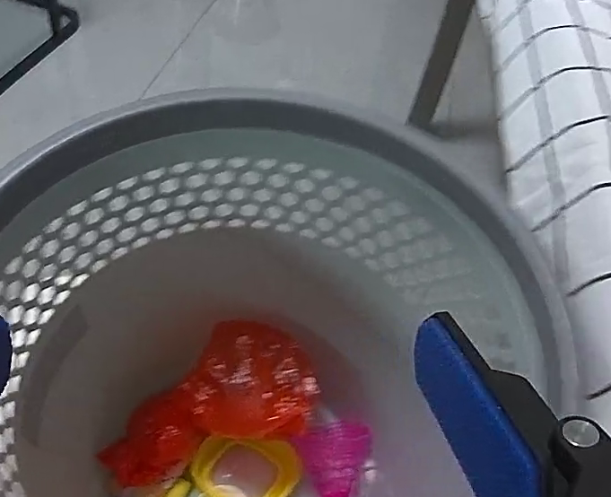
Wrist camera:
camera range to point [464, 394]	0.10m
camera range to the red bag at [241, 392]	0.35m
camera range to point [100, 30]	1.39m
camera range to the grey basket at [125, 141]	0.25m
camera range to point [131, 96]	1.26m
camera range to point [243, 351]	0.36m
